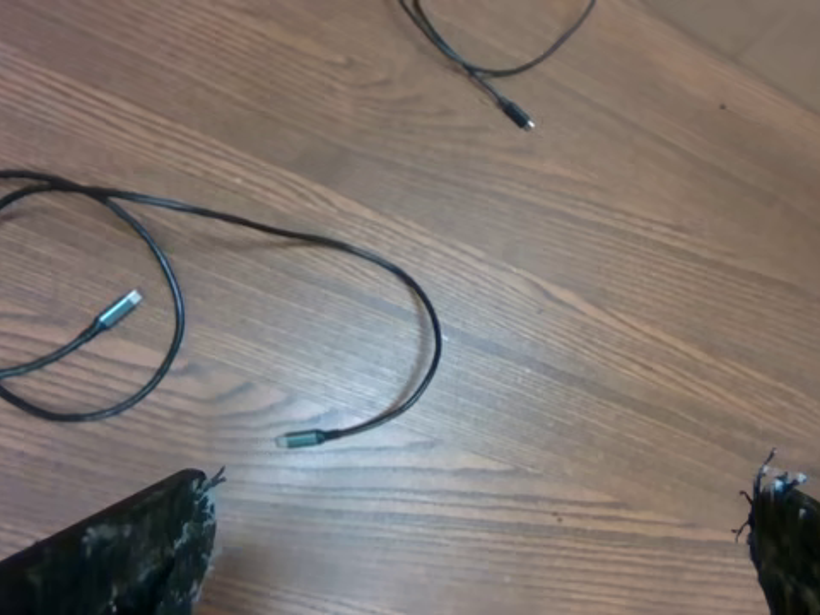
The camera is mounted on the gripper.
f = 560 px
**Question:** Could you work out how far sideways the hand must move to line up with the small plug at (122, 308) in inches?
**Answer:** left by 9.6 inches

**Question:** Forward gap along the approach axis between gripper tips and the small plug at (122, 308) in inches?
**Answer:** 10.0 inches

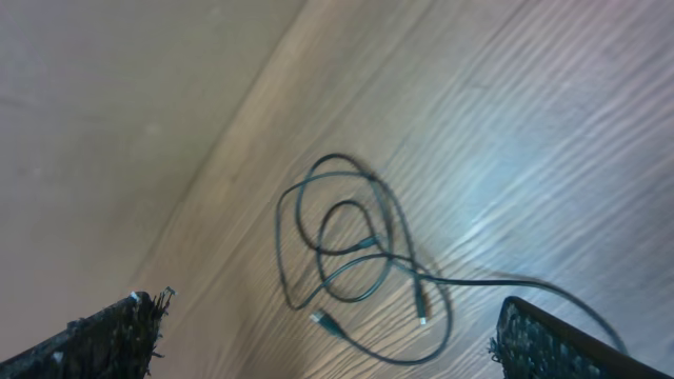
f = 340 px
**Question:** Could you work out how far sideways the hand must move to line up with the small plug at (319, 316) in inches?
**Answer:** left by 0.8 inches

**Question:** Forward gap along the approach axis between gripper tips and the small plug at (319, 316) in inches?
**Answer:** 10.5 inches

